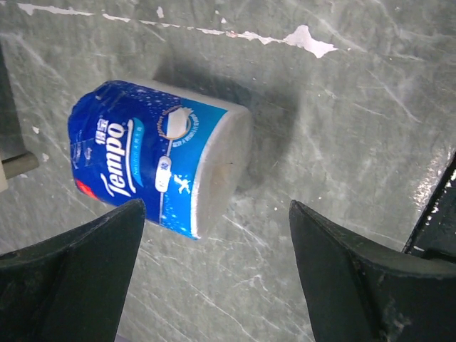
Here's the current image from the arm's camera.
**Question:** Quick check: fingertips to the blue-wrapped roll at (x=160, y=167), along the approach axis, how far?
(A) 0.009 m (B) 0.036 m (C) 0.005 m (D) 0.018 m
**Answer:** (B)

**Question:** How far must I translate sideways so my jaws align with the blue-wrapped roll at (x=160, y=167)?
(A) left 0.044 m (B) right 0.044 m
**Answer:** (A)

